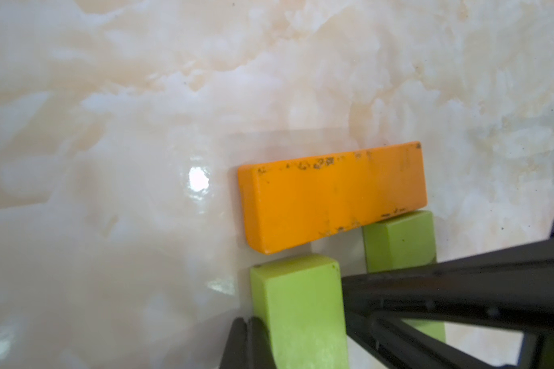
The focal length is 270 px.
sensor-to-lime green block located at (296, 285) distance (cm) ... 8.7
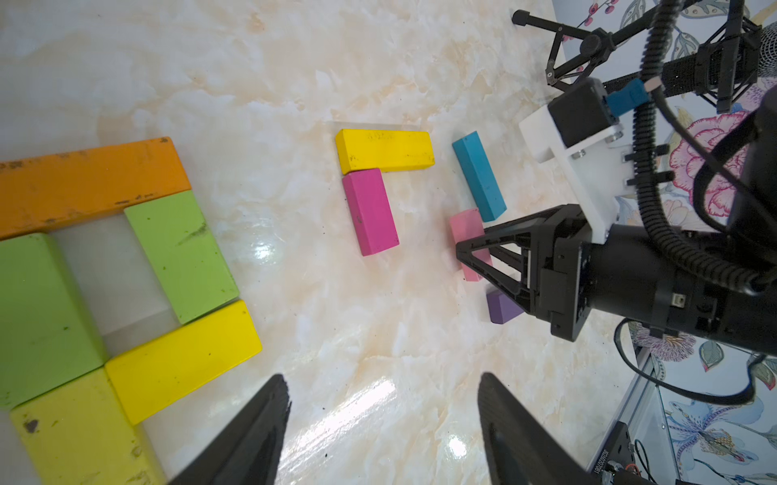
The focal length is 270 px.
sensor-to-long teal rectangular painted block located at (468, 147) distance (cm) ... 28.1
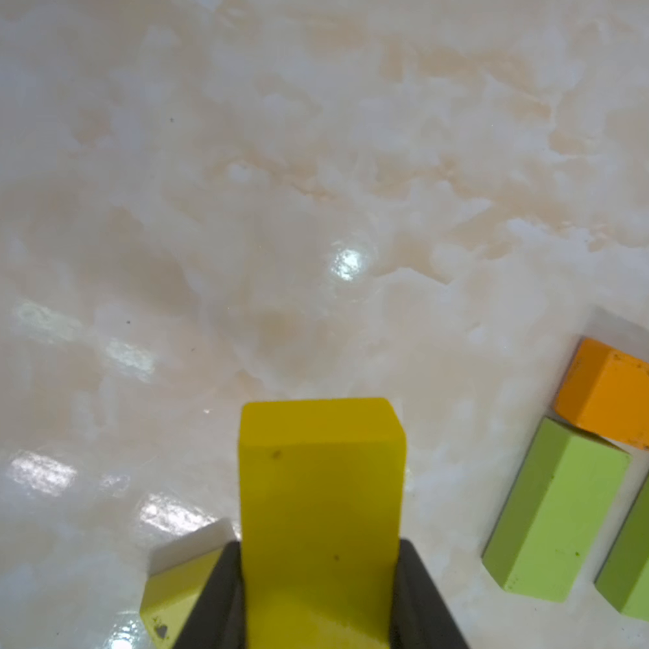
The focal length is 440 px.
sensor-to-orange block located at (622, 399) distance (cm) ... 15.2
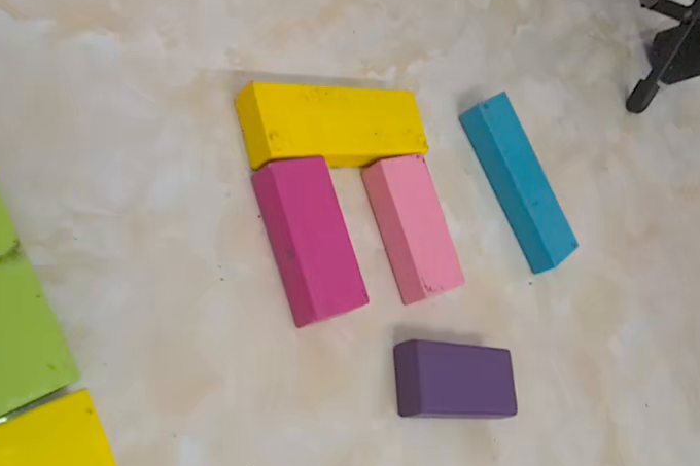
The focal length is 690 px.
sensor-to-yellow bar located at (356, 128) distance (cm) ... 29.5
